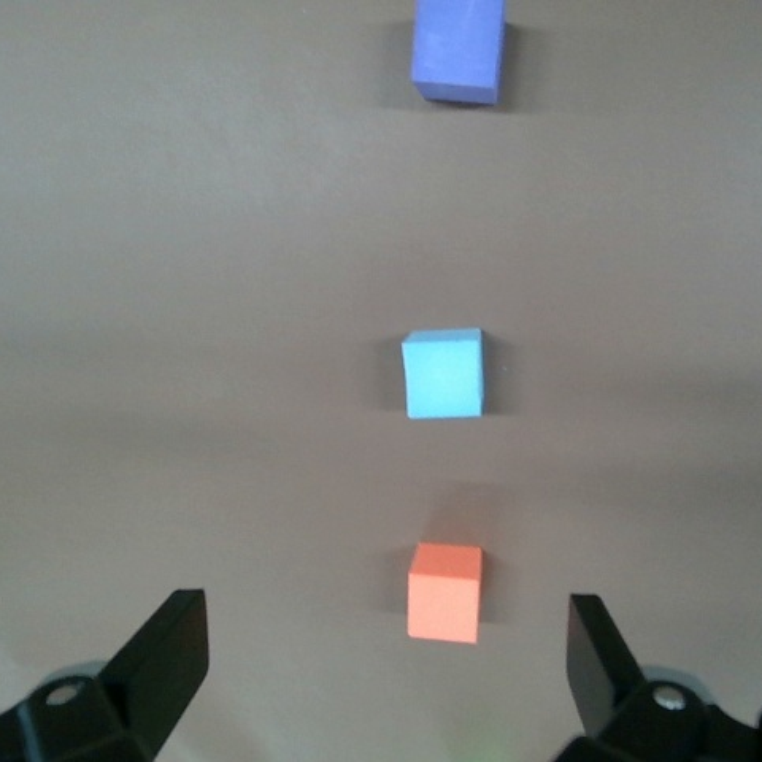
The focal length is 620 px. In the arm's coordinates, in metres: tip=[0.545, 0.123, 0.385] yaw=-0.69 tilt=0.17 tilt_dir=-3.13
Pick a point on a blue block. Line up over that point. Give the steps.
Blue block: at (443, 372)
Where the gripper would land: (469, 367)
Error right in the picture ~ -0.020 m
Error up in the picture ~ -0.005 m
Picture right, in the arm's axes = (cos(yaw), sin(yaw)) = (cos(-0.69), sin(-0.69)) = (0.771, -0.637)
Picture up, in the arm's axes = (-sin(yaw), cos(yaw)) = (0.637, 0.771)
Move = error right * picture right + error up * picture up = -0.020 * (0.771, -0.637) + (-0.005) * (0.637, 0.771) = (-0.019, 0.009) m
Goal = tip + move = (0.545, 0.123) + (-0.019, 0.009) = (0.526, 0.132) m
Distance to move = sqrt((-0.019)**2 + 0.009**2) = 0.021 m
Lined up to begin with (within 0.02 m)? 0.021 >= 0.02, so no
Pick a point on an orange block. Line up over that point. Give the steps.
Orange block: at (446, 591)
Where the gripper would land: (469, 367)
Error right in the picture ~ -0.019 m
Error up in the picture ~ -0.201 m
Picture right, in the arm's axes = (cos(yaw), sin(yaw)) = (cos(-0.69), sin(-0.69)) = (0.771, -0.637)
Picture up, in the arm's axes = (-sin(yaw), cos(yaw)) = (0.637, 0.771)
Move = error right * picture right + error up * picture up = -0.019 * (0.771, -0.637) + (-0.201) * (0.637, 0.771) = (-0.143, -0.143) m
Goal = tip + move = (0.545, 0.123) + (-0.143, -0.143) = (0.402, -0.020) m
Distance to move = sqrt((-0.143)**2 + (-0.143)**2) = 0.202 m
Lined up to begin with (within 0.02 m)? 0.202 >= 0.02, so no
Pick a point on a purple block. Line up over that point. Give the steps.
Purple block: at (459, 50)
Where the gripper would land: (469, 367)
Error right in the picture ~ -0.008 m
Error up in the picture ~ 0.226 m
Picture right, in the arm's axes = (cos(yaw), sin(yaw)) = (cos(-0.69), sin(-0.69)) = (0.771, -0.637)
Picture up, in the arm's axes = (-sin(yaw), cos(yaw)) = (0.637, 0.771)
Move = error right * picture right + error up * picture up = -0.008 * (0.771, -0.637) + 0.226 * (0.637, 0.771) = (0.138, 0.179) m
Goal = tip + move = (0.545, 0.123) + (0.138, 0.179) = (0.683, 0.302) m
Distance to move = sqrt(0.138**2 + 0.179**2) = 0.226 m
Lined up to begin with (within 0.02 m)? 0.226 >= 0.02, so no
